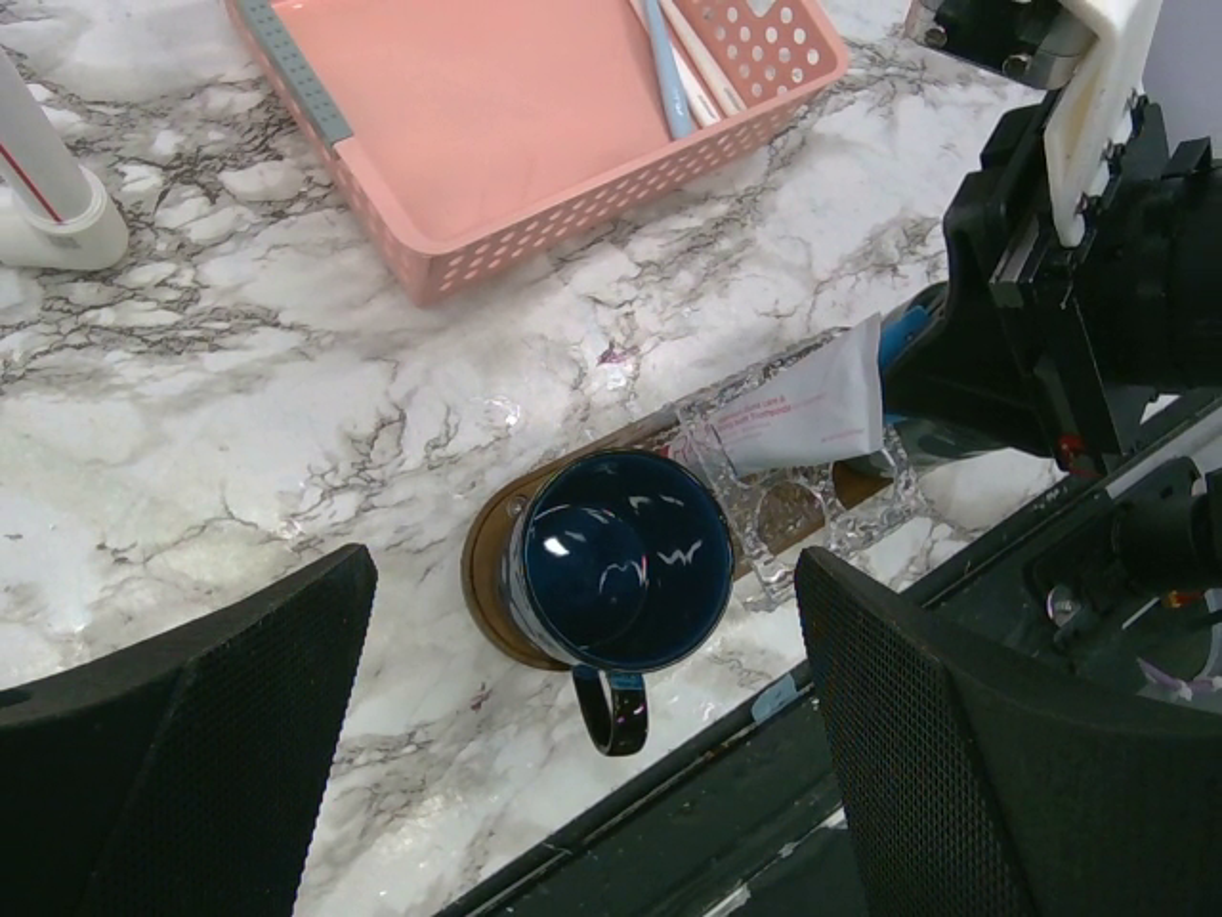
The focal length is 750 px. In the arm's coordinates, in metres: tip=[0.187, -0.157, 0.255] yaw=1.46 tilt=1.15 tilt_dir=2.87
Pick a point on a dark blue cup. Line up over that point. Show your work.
Dark blue cup: pixel (617, 568)
Where the gripper would land: (443, 621)
Gap right in the picture ≈ 0.078 m
Gap up in the picture ≈ 0.025 m
Picture right, in the arm's axes = (cos(yaw), sin(yaw)) = (cos(1.46), sin(1.46)) = (0.111, 0.994)
Picture up, in the arm's axes = (-sin(yaw), cos(yaw)) = (-0.994, 0.111)
Move = gap right × picture right + gap up × picture up = 0.078 × (0.111, 0.994) + 0.025 × (-0.994, 0.111) = (-0.016, 0.080) m
New position = tip + move = (0.187, -0.157) + (-0.016, 0.080) = (0.171, -0.077) m
Length of the move = √((-0.016)² + 0.080²) = 0.082 m
Lined up already (within 0.02 m)? 0.082 ≥ 0.02, so no
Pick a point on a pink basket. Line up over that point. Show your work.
Pink basket: pixel (482, 128)
Where the gripper would land: (443, 621)
Gap right in the picture ≈ 0.005 m
Gap up in the picture ≈ 0.280 m
Picture right, in the arm's axes = (cos(yaw), sin(yaw)) = (cos(1.46), sin(1.46)) = (0.111, 0.994)
Picture up, in the arm's axes = (-sin(yaw), cos(yaw)) = (-0.994, 0.111)
Move = gap right × picture right + gap up × picture up = 0.005 × (0.111, 0.994) + 0.280 × (-0.994, 0.111) = (-0.278, 0.036) m
New position = tip + move = (0.187, -0.157) + (-0.278, 0.036) = (-0.091, -0.121) m
Length of the move = √((-0.278)² + 0.036²) = 0.280 m
Lined up already (within 0.02 m)? 0.280 ≥ 0.02, so no
